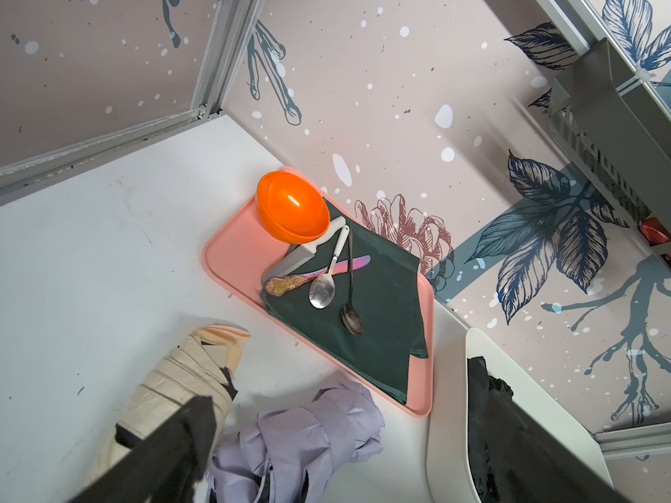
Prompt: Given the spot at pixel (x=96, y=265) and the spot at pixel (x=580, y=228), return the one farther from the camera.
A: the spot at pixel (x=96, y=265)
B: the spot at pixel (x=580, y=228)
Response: B

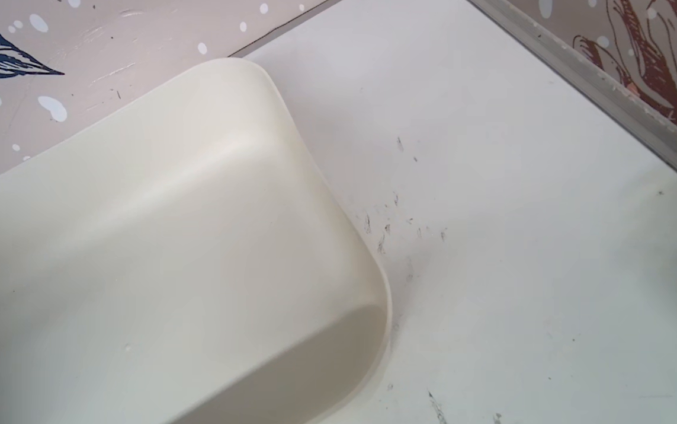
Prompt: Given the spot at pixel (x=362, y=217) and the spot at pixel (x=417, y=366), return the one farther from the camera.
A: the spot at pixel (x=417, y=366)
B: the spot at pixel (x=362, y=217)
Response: B

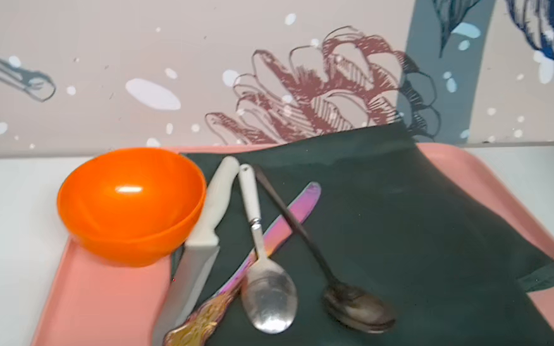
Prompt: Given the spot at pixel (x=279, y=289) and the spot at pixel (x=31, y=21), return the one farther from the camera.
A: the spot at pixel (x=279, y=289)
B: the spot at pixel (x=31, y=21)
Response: B

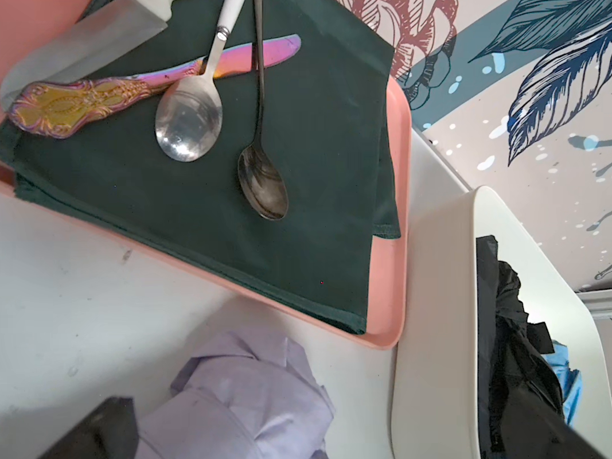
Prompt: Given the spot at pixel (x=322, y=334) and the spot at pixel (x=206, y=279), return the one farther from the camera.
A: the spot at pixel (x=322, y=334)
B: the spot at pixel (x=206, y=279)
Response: A

